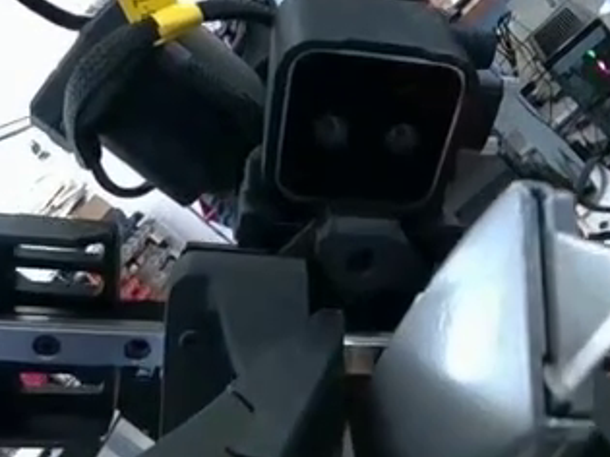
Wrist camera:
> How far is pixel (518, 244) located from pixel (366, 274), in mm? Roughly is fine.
72 mm
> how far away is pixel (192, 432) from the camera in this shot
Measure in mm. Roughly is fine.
65 mm
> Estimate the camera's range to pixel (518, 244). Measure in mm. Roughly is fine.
70 mm
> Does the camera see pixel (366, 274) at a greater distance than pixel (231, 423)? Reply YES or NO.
YES
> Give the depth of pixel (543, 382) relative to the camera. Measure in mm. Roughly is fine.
64 mm
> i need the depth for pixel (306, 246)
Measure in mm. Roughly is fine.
142 mm
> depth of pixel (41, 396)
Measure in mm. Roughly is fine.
154 mm
